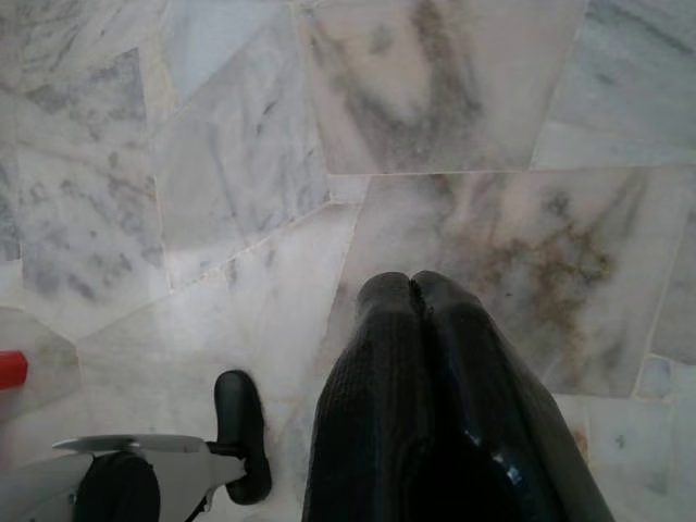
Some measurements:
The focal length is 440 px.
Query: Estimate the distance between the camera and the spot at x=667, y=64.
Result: 607 mm.
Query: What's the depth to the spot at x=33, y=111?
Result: 903 mm.
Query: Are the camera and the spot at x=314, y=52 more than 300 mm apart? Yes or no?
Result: Yes.
